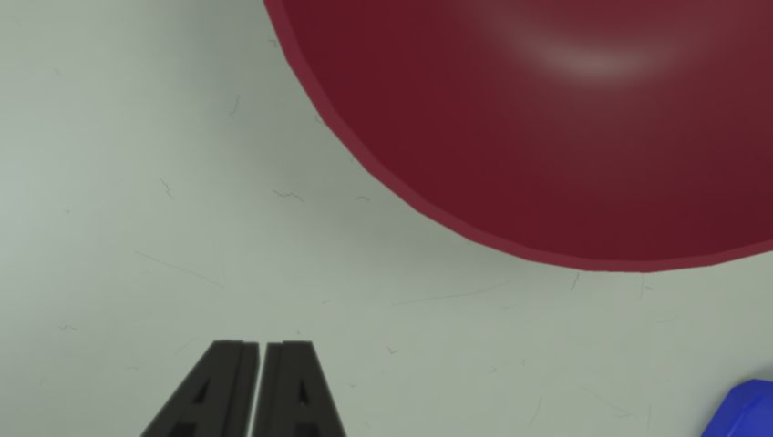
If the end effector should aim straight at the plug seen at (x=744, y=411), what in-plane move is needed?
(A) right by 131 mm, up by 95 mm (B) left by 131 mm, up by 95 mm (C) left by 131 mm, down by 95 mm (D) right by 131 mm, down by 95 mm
D
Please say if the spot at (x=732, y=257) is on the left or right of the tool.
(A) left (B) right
B
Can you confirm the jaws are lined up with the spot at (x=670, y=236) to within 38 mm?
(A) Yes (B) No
B
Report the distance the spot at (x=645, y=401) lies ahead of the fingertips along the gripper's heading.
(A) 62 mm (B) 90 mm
B
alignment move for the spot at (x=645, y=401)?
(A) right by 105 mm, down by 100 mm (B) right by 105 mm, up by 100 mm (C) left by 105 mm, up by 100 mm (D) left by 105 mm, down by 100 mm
A
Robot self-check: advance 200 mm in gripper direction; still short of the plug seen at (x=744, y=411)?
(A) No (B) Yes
A
